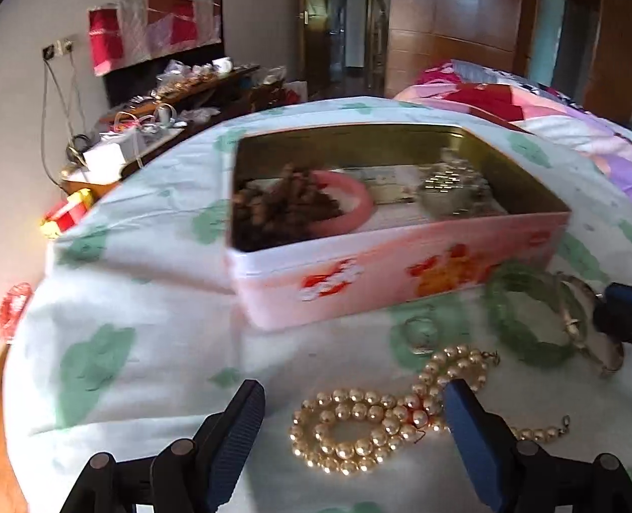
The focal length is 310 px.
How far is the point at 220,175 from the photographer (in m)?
0.27

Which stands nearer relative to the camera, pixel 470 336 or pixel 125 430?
pixel 125 430

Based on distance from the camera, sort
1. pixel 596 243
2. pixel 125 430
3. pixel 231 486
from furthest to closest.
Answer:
1. pixel 596 243
2. pixel 125 430
3. pixel 231 486

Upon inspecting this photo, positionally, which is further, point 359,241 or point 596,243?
point 596,243

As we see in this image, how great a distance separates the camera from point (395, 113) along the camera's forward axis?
38.5 cm

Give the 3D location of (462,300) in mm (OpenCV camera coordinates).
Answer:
(77, 22, 149)

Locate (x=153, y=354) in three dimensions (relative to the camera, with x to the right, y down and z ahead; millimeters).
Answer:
(-78, 42, 127)

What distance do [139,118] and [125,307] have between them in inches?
52.07

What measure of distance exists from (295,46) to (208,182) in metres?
3.12

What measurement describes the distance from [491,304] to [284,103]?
2169mm

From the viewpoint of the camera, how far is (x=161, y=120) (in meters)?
1.08

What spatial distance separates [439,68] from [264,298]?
1.51 meters

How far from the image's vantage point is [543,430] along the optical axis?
89 mm

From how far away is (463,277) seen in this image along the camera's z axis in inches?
5.84

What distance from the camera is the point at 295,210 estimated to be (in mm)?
171

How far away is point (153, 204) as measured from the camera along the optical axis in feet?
0.77

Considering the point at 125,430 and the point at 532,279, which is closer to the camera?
the point at 125,430

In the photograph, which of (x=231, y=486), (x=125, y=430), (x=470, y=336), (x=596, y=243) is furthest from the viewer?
(x=596, y=243)

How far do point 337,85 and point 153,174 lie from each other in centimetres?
403.7

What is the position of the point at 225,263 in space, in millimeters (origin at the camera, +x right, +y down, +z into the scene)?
(-55, 3, 182)

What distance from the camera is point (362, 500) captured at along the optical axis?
0.08 meters

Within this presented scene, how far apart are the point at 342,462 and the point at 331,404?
25mm

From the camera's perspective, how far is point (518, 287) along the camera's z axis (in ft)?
0.48
